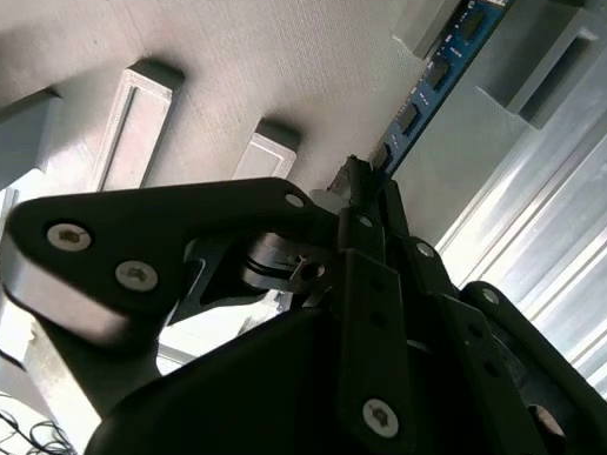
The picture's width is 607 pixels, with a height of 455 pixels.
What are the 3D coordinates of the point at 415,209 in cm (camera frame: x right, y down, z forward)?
(4.7, -0.7, 19.1)

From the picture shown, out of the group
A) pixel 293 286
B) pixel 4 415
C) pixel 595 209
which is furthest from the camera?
pixel 4 415

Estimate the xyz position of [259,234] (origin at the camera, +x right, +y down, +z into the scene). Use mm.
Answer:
(-10, 2, 110)

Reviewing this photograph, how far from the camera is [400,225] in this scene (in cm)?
13.9

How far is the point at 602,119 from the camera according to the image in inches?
6.76

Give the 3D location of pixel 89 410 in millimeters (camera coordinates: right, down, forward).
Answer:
(-30, 26, 67)

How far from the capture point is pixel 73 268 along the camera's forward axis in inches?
2.86

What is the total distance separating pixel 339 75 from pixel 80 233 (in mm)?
113

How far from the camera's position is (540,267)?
20.8 cm

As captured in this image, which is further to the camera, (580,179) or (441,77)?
(580,179)

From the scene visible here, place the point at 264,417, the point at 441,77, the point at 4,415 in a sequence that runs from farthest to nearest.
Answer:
1. the point at 4,415
2. the point at 441,77
3. the point at 264,417

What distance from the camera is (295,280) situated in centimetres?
11.3

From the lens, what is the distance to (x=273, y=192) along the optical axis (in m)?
0.117

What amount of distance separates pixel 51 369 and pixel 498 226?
0.177m

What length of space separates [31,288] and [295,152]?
0.360ft

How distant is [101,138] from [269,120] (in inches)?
2.58

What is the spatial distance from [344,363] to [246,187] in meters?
0.056

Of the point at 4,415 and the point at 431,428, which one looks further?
the point at 4,415

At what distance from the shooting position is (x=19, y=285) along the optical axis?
73 millimetres

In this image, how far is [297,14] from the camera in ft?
0.509

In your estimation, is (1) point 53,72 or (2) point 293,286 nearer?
(2) point 293,286

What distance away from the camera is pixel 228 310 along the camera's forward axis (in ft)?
0.761

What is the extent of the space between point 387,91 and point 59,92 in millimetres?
120
